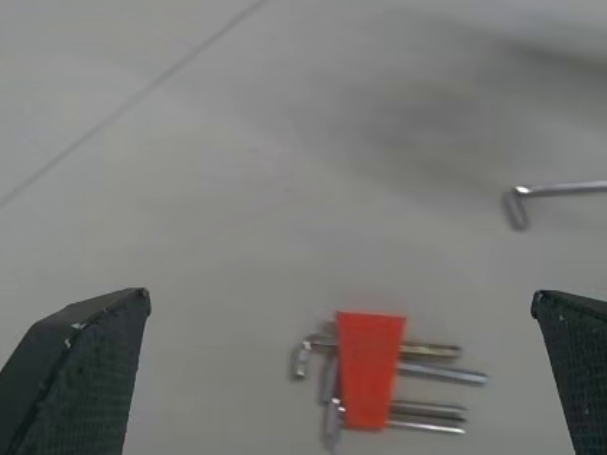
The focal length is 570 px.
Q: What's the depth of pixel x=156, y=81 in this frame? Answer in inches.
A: 13.7 in.
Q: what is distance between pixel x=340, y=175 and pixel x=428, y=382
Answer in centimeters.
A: 11.8 cm.
